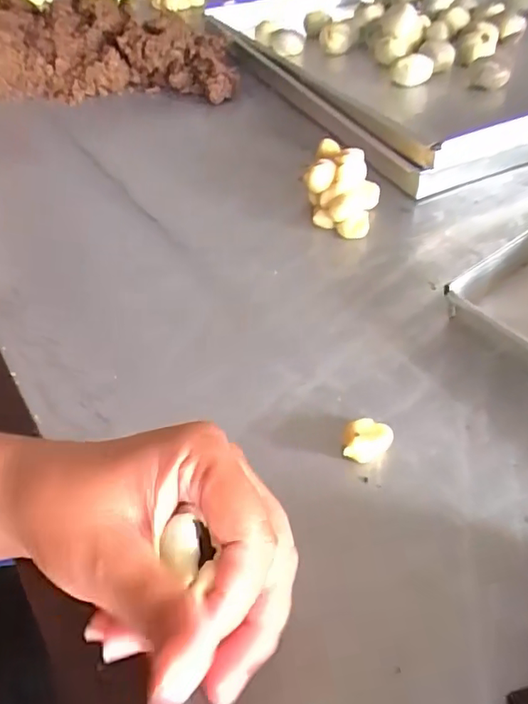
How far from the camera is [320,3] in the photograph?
81.1 cm

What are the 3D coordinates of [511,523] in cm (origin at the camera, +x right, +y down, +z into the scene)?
(12.5, 8.7, 27.5)

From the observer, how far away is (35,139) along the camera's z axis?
60.1cm

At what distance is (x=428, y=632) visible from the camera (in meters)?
0.241

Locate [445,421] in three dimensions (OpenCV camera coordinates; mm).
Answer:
(106, 40, 318)

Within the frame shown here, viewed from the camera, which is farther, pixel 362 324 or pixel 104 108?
pixel 104 108

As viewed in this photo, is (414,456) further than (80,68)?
No

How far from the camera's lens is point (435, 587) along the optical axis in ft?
0.837

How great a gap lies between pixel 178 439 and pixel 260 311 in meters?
0.189

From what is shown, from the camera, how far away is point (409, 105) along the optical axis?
598 millimetres

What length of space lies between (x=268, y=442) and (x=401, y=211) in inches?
10.36

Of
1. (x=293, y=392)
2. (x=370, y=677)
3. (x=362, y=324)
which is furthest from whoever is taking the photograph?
(x=362, y=324)

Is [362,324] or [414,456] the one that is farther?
[362,324]

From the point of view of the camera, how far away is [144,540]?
0.198 m

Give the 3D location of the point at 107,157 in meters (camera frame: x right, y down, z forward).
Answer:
(-0.160, -0.198, 0.555)

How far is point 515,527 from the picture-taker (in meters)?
0.274

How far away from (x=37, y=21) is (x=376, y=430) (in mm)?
647

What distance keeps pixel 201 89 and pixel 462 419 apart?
0.501 m

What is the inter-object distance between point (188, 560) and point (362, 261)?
0.950ft

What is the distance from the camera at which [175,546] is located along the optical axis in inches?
7.94

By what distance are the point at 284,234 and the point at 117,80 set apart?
365mm

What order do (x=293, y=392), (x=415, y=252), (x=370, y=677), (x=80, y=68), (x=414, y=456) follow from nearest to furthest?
(x=370, y=677) < (x=414, y=456) < (x=293, y=392) < (x=415, y=252) < (x=80, y=68)

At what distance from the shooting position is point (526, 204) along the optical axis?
502mm
